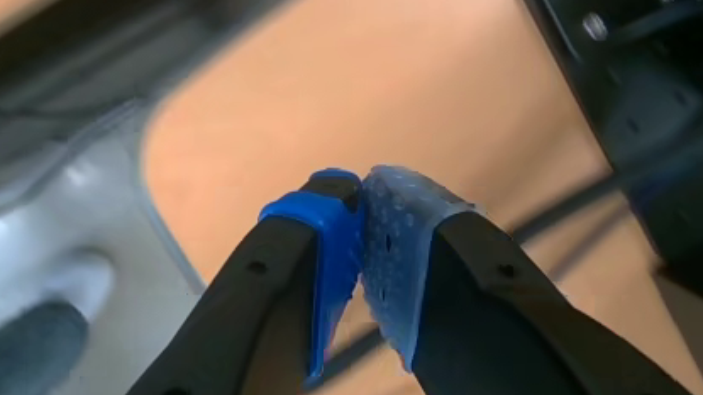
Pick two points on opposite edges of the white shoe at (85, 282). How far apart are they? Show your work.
True span ≈ 11.7 cm
Edges: (51, 266), (111, 294)
Span in pixels = √((111 - 51)² + (294 - 266)²) = 66 px
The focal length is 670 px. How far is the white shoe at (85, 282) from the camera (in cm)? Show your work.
Distance = focal length · true span / span in pixels = 670 · 11.7 / 66 = 118.8 cm
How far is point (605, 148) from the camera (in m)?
0.374
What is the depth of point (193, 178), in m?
0.376
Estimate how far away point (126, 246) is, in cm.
116.5
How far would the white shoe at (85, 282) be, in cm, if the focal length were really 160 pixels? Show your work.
Distance = focal length · true span / span in pixels = 160 · 11.7 / 66 = 28.4 cm
